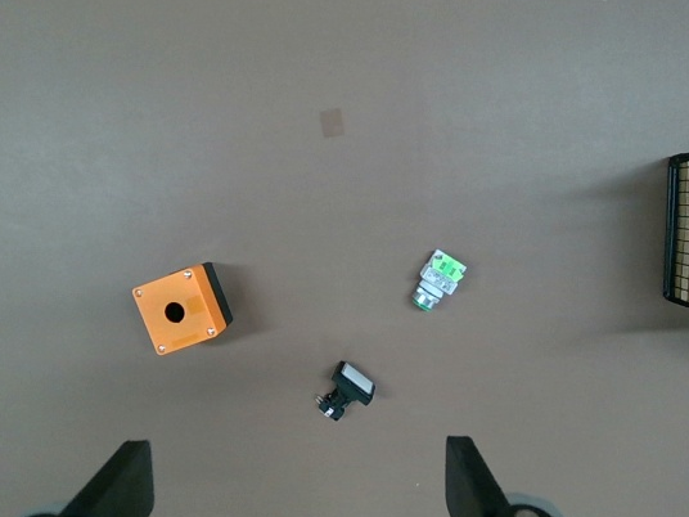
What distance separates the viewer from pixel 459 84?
543 mm

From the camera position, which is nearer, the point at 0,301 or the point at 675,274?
the point at 675,274

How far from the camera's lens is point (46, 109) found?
0.563m

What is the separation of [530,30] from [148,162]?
1.459 ft

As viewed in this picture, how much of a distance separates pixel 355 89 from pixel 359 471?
44.7cm

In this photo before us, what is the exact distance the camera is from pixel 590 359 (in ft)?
1.881

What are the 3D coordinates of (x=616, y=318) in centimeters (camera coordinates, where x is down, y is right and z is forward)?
(6.8, 30.7, 56.7)

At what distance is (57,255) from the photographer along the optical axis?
1.912ft

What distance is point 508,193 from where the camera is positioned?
55.5 cm

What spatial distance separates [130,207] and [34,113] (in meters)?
0.154

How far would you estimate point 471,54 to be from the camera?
53.9cm

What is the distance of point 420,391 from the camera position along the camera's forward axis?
586 millimetres

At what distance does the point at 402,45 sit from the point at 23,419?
640 mm

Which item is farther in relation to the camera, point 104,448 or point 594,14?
point 104,448

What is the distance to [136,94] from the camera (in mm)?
557

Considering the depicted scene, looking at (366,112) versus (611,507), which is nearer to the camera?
(366,112)

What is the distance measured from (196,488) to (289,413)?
0.157 m

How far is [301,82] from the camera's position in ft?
1.801

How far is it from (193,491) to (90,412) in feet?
0.531

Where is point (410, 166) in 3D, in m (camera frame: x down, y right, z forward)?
(-0.102, 0.073, 0.555)

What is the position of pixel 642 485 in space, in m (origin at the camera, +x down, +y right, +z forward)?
(0.268, 0.351, 0.589)
